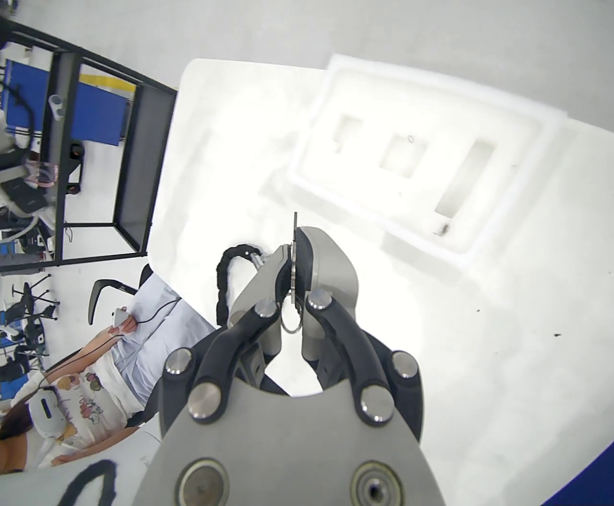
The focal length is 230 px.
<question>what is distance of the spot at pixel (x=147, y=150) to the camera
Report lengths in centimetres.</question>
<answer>Roughly 106.1 centimetres.</answer>
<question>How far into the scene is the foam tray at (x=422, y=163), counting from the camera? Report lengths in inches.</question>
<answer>It's 12.1 inches away.</answer>
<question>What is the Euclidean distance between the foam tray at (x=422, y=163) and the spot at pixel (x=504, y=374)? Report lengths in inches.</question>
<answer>Around 12.4 inches.</answer>
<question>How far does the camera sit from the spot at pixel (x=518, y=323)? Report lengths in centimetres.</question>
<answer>It's roughly 28.3 centimetres from the lens.</answer>
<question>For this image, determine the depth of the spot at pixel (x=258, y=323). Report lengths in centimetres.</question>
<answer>7.9 centimetres, roughly.</answer>
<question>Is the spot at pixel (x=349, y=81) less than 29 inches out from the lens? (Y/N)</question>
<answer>Y</answer>
